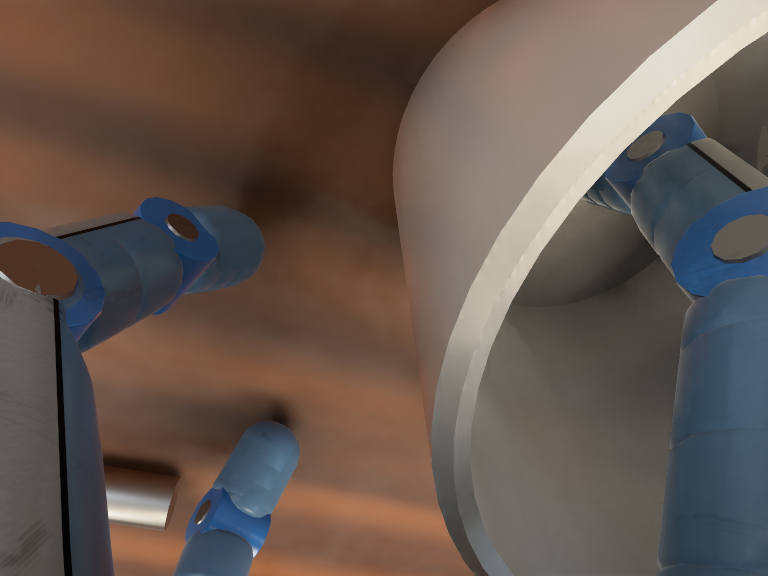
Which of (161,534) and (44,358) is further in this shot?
(161,534)

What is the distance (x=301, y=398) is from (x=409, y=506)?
0.197 feet

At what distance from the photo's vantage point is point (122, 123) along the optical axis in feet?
0.384

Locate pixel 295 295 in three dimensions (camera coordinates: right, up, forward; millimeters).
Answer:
(-24, -2, 139)

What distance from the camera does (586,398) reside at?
105 mm

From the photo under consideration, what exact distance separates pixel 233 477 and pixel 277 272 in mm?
56

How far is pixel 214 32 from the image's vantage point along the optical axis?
109mm

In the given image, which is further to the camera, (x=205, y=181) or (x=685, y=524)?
(x=205, y=181)

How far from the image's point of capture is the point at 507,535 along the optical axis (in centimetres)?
6.0

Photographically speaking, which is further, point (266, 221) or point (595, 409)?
point (266, 221)

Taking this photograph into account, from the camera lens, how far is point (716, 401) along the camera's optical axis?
5.1 centimetres

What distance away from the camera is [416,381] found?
0.508 ft

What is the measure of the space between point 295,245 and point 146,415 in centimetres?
7.4

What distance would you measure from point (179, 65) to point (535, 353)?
10.2 centimetres

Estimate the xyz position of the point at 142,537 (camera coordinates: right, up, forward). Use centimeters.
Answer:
(-8.5, -8.8, 18.1)

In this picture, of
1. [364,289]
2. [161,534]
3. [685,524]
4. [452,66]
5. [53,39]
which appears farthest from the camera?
[161,534]

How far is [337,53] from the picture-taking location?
0.112 metres

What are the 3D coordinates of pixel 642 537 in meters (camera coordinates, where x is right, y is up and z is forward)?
(0.039, -0.038, 0.077)

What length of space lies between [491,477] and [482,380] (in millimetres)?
28

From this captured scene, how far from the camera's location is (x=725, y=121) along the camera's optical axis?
0.378 ft

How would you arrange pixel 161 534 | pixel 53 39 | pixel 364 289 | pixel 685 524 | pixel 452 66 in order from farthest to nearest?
pixel 161 534, pixel 364 289, pixel 53 39, pixel 452 66, pixel 685 524

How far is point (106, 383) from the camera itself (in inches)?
5.90
